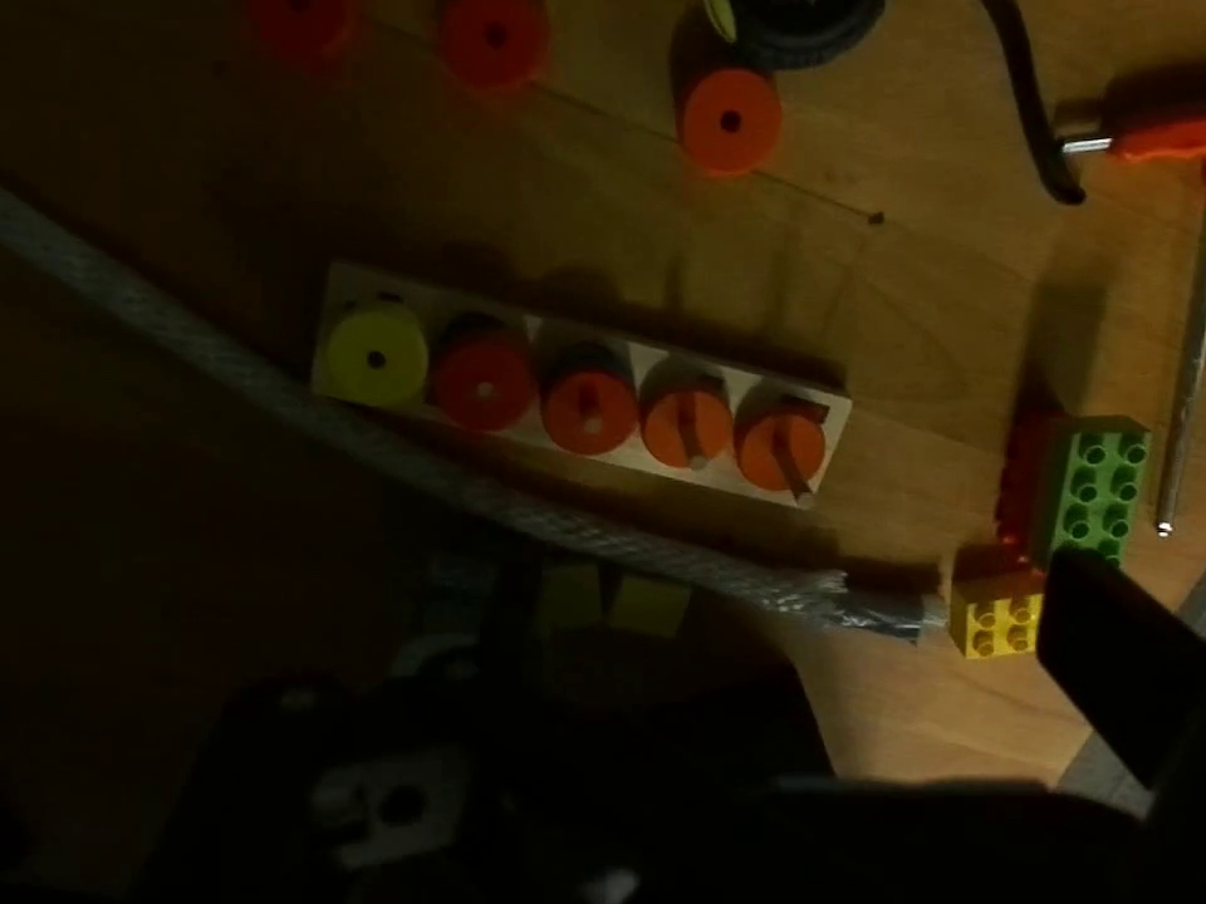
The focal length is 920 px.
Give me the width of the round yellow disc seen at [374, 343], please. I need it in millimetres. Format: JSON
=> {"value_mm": 37}
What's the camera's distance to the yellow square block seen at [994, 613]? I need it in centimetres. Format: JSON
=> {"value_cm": 42}
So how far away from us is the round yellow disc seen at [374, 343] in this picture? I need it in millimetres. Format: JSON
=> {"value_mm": 338}
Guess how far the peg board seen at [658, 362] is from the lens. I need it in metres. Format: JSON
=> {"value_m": 0.37}
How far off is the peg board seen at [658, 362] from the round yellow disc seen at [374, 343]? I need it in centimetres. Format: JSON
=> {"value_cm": 11}
